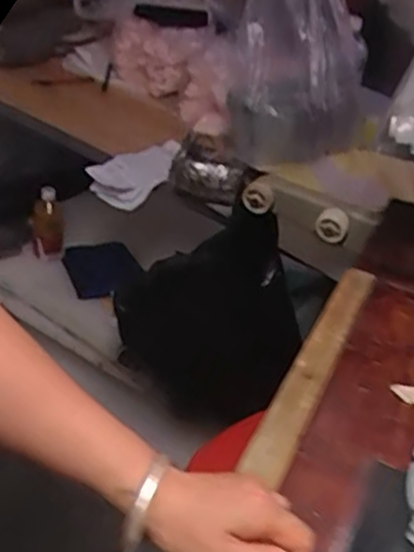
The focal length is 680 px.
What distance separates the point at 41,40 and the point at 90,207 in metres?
0.458

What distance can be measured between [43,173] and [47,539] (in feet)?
2.447

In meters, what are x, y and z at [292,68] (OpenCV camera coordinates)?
(0.145, -0.350, 1.145)

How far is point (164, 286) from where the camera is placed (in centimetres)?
115.8

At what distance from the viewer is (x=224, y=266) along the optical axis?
1.033 m

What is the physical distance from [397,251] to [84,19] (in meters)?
0.924

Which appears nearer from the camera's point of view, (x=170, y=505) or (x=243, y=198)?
(x=170, y=505)

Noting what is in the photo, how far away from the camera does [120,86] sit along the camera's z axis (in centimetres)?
141.2

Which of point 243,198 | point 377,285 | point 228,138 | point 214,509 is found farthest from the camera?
point 228,138

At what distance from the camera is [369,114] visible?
1246 mm

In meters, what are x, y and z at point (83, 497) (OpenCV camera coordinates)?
(-0.232, 0.419, 1.297)

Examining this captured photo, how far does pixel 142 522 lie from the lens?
1.428ft

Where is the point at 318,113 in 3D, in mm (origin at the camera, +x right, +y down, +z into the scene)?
(197, -285, 1185)

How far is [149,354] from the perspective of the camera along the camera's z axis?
1.190 metres

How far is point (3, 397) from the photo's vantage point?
0.449 m

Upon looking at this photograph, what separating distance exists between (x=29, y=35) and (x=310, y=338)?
1.107 metres

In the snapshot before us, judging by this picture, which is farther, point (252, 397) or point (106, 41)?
point (106, 41)

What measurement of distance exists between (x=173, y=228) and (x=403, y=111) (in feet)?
3.648

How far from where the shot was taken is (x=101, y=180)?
1.182m

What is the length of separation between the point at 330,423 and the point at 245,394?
505mm

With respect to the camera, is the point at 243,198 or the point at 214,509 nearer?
the point at 214,509

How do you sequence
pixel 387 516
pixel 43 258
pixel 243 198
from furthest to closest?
pixel 43 258 > pixel 243 198 > pixel 387 516

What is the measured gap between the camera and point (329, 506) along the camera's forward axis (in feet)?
1.680
